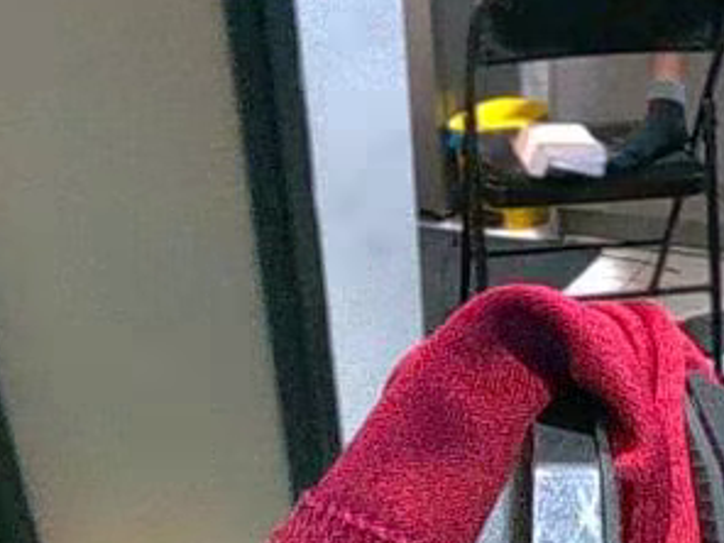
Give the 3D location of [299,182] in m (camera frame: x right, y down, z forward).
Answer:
(-0.062, -0.093, 1.062)

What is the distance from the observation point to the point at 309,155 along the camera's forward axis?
1066mm

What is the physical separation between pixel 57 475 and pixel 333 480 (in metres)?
1.00

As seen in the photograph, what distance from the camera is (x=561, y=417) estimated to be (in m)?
0.10

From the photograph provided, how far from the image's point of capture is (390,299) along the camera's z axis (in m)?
1.25

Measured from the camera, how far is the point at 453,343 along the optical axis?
0.355 feet

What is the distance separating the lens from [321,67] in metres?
1.07

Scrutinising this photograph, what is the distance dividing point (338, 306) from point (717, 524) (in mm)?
1076

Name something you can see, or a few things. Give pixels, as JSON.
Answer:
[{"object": "folding chair", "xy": [602, 11]}]

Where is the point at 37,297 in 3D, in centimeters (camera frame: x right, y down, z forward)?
(-29.7, 2.4, 98.6)

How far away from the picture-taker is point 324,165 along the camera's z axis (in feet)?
3.61

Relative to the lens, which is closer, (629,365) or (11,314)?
(629,365)

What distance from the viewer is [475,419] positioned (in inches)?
4.08

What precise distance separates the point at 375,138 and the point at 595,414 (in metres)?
1.09

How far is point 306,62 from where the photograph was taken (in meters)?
1.05

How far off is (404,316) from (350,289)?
14.2cm
